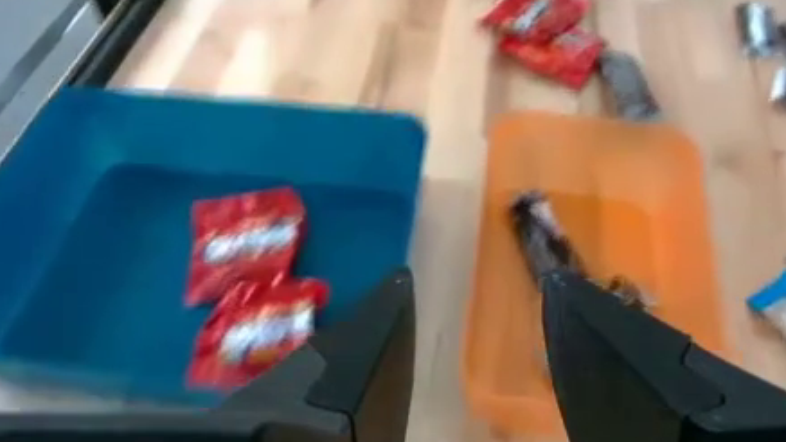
Query: A crop window starts centred on the image; to bring it closer to the red candy at pixel (249, 223), should it slide right or left?
Result: left
Query: Of the two sideways gaps around the red candy at pixel (249, 223), is the gap to the left border the larger one?
Result: no
